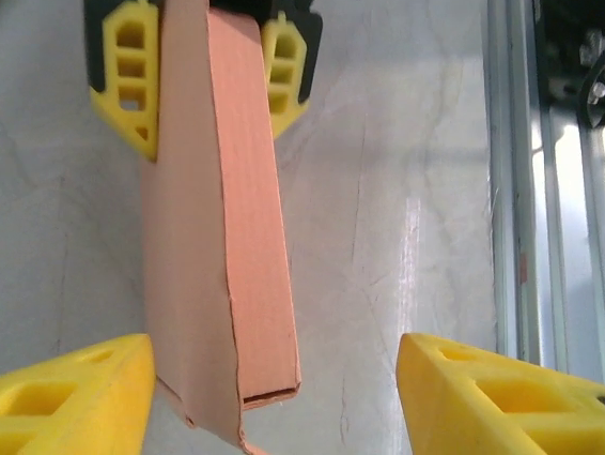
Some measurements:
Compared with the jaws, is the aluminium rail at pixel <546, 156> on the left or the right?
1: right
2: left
1
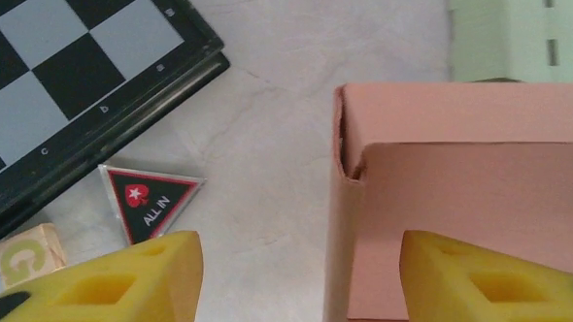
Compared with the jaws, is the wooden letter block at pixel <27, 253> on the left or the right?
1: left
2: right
1
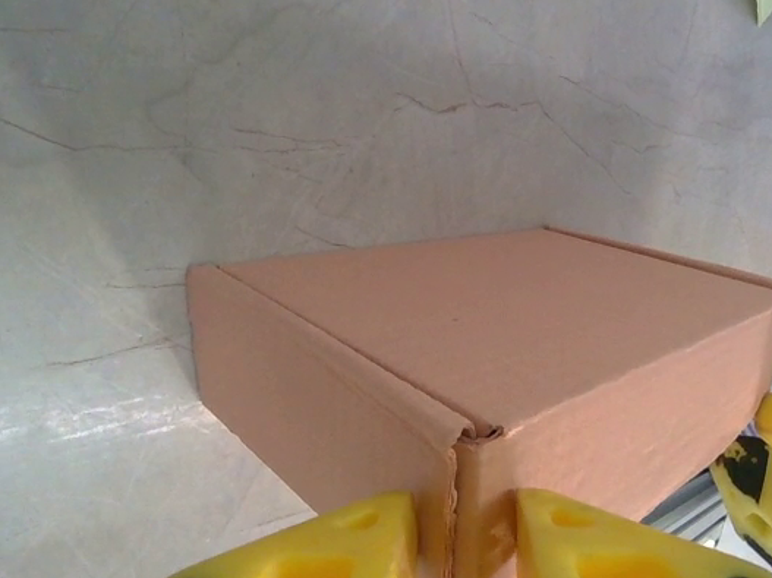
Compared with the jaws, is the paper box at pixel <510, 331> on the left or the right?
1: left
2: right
2
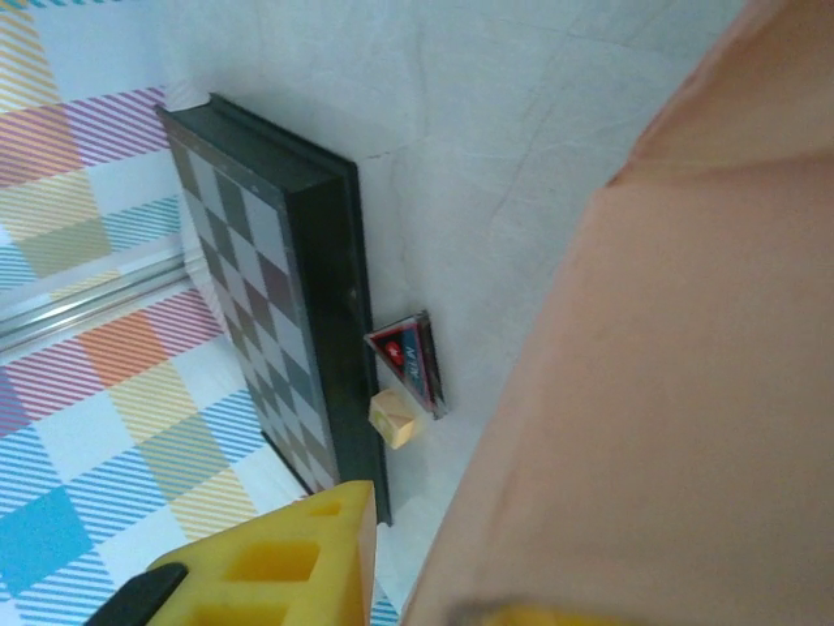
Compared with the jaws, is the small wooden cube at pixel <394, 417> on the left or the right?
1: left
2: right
1
